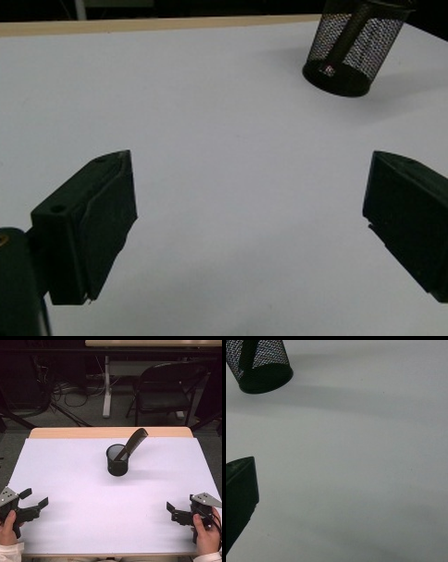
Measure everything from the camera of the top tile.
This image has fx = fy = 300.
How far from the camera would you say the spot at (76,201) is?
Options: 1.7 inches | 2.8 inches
2.8 inches
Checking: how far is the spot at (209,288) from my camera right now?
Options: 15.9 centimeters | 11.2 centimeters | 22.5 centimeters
15.9 centimeters
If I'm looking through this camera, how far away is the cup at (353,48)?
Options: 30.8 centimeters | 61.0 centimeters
30.8 centimeters
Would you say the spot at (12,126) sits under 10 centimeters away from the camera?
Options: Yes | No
No
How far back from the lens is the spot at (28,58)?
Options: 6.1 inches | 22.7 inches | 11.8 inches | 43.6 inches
11.8 inches
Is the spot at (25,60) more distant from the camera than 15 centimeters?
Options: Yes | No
Yes
